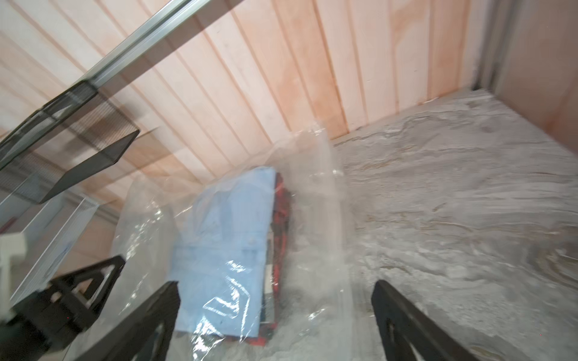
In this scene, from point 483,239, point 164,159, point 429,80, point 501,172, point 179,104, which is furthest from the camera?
point 164,159

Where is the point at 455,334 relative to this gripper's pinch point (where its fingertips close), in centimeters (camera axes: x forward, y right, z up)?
(14.9, 21.4, -12.5)

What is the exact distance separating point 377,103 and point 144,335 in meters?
0.518

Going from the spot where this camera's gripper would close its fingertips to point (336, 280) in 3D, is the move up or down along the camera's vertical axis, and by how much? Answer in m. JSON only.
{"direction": "down", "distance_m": 0.110}

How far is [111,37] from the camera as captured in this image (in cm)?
39.4

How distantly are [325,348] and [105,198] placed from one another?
83.9 cm

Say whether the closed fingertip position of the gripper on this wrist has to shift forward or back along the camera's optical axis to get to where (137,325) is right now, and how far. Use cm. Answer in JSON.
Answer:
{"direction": "back", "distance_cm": 2.7}

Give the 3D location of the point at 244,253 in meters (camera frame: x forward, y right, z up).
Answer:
(0.358, -0.060, -0.123)

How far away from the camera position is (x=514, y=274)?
0.249 metres

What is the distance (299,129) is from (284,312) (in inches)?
15.00

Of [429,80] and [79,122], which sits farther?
[79,122]

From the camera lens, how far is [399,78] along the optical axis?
0.418 meters

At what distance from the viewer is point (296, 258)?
39.2cm

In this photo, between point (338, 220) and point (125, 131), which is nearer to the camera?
point (338, 220)

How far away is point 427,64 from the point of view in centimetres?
39.6

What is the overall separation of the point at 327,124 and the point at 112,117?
54.0 centimetres

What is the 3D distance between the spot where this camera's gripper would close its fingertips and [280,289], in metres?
0.311

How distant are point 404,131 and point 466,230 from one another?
0.766 ft

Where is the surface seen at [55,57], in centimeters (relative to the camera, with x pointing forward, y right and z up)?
(41.7, -46.2, 23.4)

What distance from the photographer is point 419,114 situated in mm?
459

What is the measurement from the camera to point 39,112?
13.55 inches

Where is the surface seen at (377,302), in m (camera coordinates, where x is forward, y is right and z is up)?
(0.092, 0.045, -0.053)

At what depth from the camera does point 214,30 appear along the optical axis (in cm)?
38.8

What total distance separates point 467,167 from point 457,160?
0.020 meters

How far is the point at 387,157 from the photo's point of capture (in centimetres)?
43.4

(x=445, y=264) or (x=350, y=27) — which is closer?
(x=445, y=264)

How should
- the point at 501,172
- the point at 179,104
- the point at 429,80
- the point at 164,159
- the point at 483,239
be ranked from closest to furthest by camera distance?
the point at 483,239, the point at 501,172, the point at 429,80, the point at 179,104, the point at 164,159
